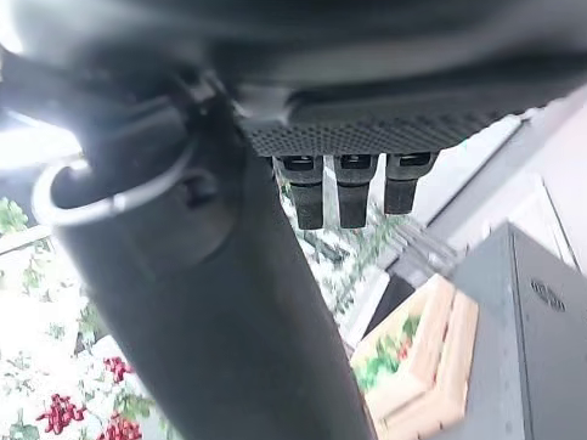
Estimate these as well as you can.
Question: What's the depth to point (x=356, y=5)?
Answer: 4.5 centimetres

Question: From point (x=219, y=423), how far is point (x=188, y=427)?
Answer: 0.6 centimetres

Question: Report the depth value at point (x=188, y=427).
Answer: 6.4 centimetres

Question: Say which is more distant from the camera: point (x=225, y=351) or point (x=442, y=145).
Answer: point (x=442, y=145)

